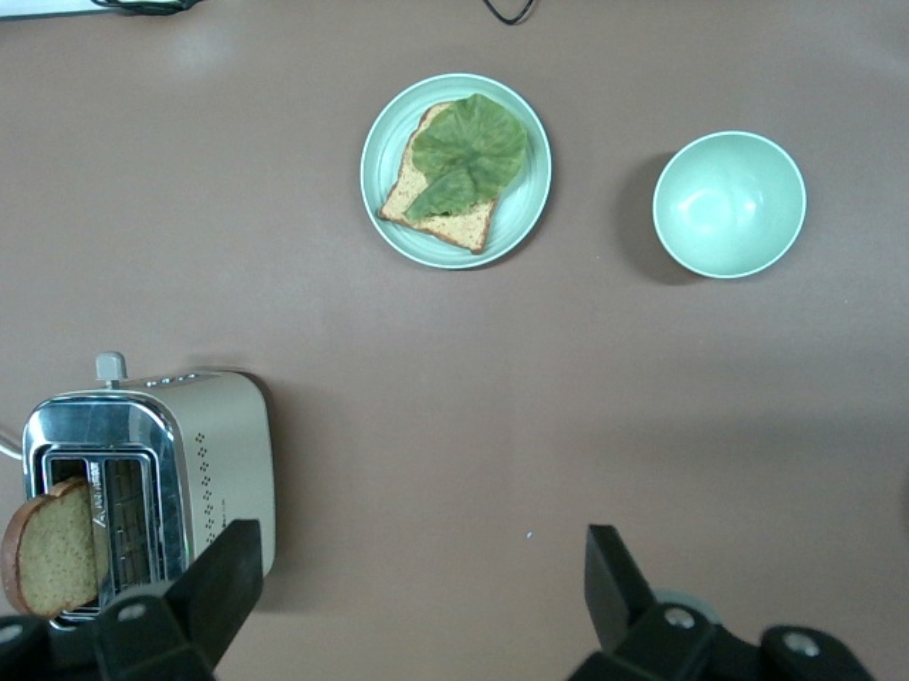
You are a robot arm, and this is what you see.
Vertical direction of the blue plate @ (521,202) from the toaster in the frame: up
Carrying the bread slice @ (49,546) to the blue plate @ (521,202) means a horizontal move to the right in the frame.
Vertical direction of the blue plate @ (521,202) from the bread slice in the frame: up
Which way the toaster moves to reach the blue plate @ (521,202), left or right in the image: right.
